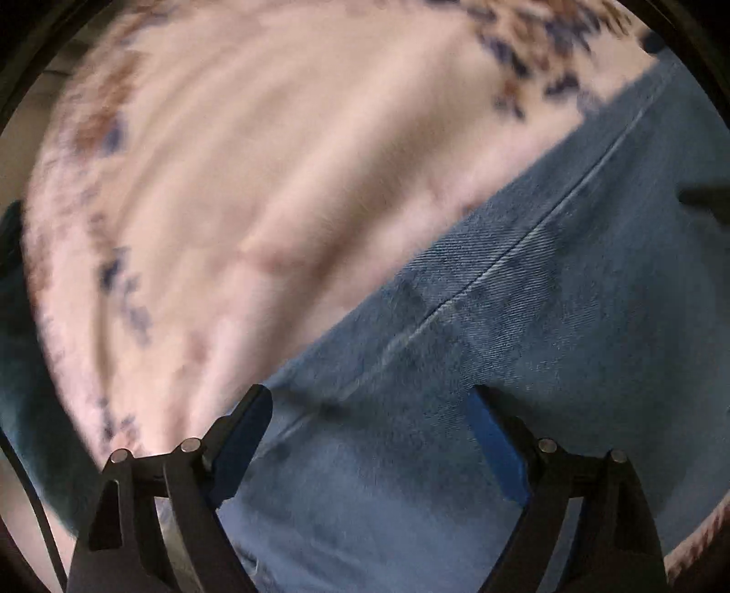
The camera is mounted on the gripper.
[request] How far is the spot at x=361, y=220 to the floral bedspread seen at x=256, y=182?
[reply] about 2.3 in
[request] How far into the scene is the floral bedspread seen at x=256, y=182, counting from the camera?
[reply] about 4.7 in
[request] what is distance between the spot at x=581, y=397 and the spot at x=138, y=287
[reply] about 11.1 in
[request] Tell me how far into the scene the spot at x=361, y=220 sits, measured from the camera.
[reply] about 4.3 in
[request] The spot at x=245, y=348 is how far from the camera?
[reply] about 5.2 in
[request] Is the spot at x=511, y=461 less than 4.4 in out from the lens? (Y/N)
[reply] Y
